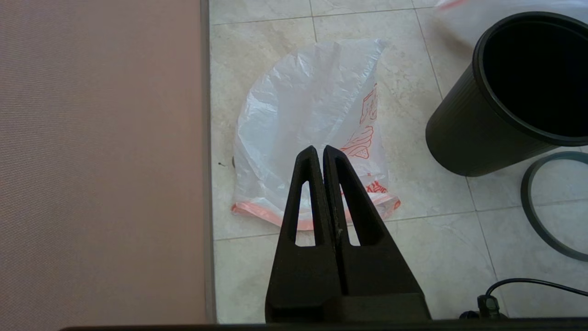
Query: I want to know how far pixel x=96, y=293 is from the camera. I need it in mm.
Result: Roughly 272 millimetres.
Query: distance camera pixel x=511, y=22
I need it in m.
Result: Roughly 0.533 metres.
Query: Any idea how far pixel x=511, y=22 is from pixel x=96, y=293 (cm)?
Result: Roughly 73.3 centimetres.
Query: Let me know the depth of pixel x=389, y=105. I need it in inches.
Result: Roughly 31.7 inches.
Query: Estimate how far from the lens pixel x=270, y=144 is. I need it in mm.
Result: Roughly 633 millimetres.
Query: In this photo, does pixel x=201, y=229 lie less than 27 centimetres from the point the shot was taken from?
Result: No.
